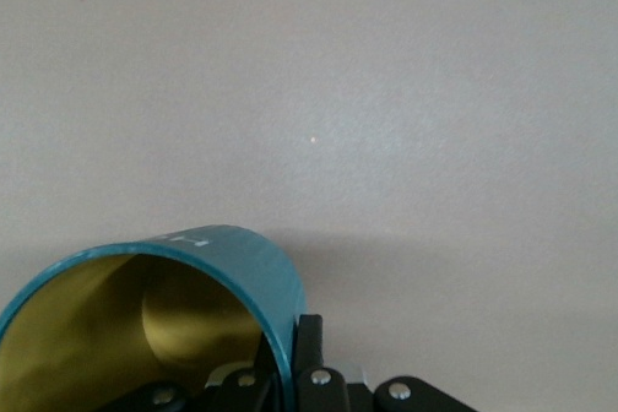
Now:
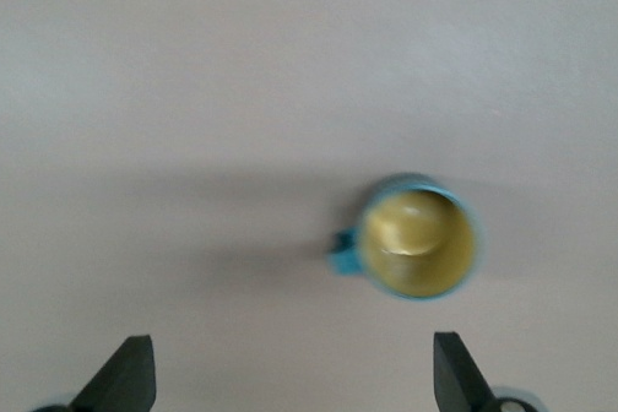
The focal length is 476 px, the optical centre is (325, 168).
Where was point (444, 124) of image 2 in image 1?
[221, 167]
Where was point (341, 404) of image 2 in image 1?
out of view
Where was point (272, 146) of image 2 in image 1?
out of view
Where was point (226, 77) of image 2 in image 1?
out of view
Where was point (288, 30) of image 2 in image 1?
out of view
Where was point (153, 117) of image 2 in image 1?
out of view
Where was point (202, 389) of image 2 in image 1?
out of view
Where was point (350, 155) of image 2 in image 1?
[61, 224]
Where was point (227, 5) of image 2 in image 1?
out of view
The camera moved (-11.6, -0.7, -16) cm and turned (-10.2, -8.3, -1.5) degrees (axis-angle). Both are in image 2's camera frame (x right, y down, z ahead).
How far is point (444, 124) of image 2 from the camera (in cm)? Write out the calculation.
Same point in image 1: (221, 167)
Lens distortion: small
Without the rotation = (221, 167) rotated by (10.2, 8.3, 1.5) degrees = (292, 80)
Parallax in x = 292 - 444 = -152 px
Pixels from centre = 292 - 325 = -33 px
Depth = (focal length * move right - pixels from centre * move ahead) / parallax = (476 * (-11.6) - (-33) * (-16)) / (-152) = (-5521.6 - 528) / (-152) = -6049.6 / (-152) = 39.8 cm
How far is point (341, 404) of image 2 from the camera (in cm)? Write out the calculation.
Same point in image 1: out of view, so can't triangulate
Depth by eye: about 44.0 cm
